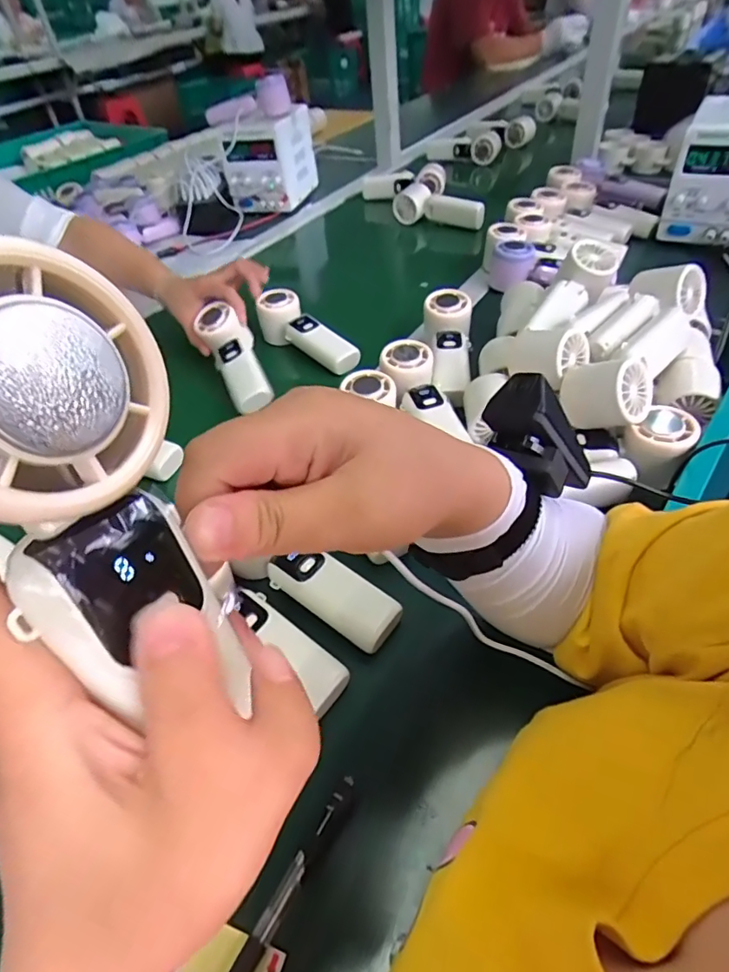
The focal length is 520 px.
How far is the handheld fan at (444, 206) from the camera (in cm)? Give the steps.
Edges: (392, 203), (484, 210)
Real size: about 17.0 cm
Apparent size = sqrt((484 - 392)^2 + (210 - 203)^2) = 92 px
Depth = focal length * real size / apparent size = 520 * 17.0 / 92 = 96.1 cm
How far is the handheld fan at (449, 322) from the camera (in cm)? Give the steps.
Edges: (451, 288), (451, 399)
Real size: about 12.6 cm
Apparent size = 399 - 288 = 111 px
Depth = focal length * real size / apparent size = 520 * 12.6 / 111 = 59.0 cm
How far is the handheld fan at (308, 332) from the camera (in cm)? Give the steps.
Edges: (259, 297), (346, 375)
Real size: about 15.0 cm
Apparent size = sqrt((346 - 259)^2 + (375 - 297)^2) = 117 px
Depth = focal length * real size / apparent size = 520 * 15.0 / 117 = 66.7 cm
